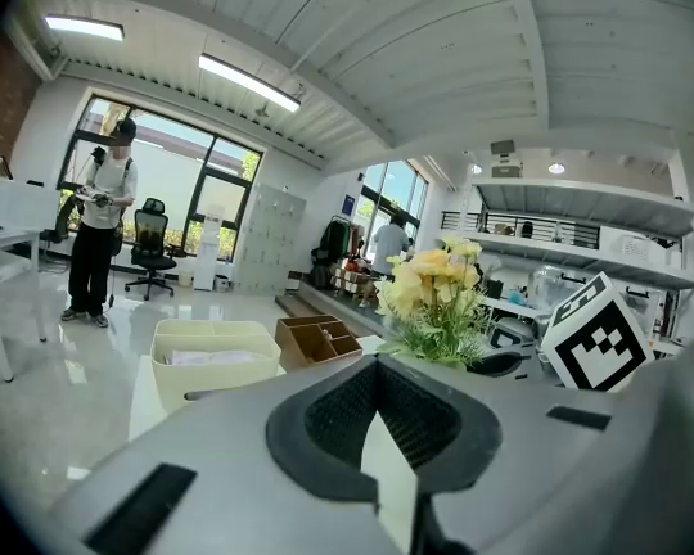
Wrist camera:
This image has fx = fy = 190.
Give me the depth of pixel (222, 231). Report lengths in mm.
3189 millimetres
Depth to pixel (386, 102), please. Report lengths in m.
1.643 metres
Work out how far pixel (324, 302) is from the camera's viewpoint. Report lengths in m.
3.095 metres
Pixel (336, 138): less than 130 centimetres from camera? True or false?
false
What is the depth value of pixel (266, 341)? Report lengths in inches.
15.2 inches
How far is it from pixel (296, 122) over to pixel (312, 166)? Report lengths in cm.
104.0 centimetres
